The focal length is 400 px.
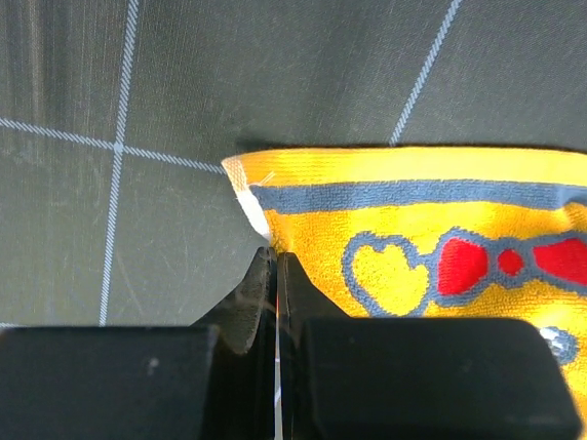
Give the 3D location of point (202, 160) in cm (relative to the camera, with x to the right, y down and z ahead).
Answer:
(-3.6, -2.4, 15.9)

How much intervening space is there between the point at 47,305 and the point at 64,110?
100 mm

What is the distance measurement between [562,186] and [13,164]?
0.752ft

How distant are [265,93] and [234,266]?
82 millimetres

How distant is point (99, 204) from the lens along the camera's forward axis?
165 millimetres

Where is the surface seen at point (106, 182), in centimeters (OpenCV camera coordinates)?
(-7.5, -1.5, 16.0)

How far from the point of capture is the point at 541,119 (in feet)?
0.53

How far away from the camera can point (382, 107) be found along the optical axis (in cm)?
15.4

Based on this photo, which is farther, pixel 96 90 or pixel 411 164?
pixel 411 164

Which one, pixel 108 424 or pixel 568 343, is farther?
pixel 568 343

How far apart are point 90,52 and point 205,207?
71mm

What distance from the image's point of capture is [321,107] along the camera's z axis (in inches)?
5.99

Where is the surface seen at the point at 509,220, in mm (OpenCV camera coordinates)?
(98, 0, 183)

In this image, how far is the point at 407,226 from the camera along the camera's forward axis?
0.582 ft

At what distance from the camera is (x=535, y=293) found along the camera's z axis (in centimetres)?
17.9

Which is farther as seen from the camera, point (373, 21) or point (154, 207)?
point (154, 207)

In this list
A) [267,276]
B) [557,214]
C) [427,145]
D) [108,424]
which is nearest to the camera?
[108,424]

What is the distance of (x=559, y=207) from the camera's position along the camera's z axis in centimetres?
18.4

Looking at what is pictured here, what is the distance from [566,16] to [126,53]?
0.511ft

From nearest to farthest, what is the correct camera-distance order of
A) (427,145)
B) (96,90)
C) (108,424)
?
(108,424), (96,90), (427,145)

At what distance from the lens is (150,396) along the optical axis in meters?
0.03

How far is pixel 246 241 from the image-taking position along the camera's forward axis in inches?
7.17

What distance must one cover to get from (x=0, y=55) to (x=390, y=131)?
0.14m
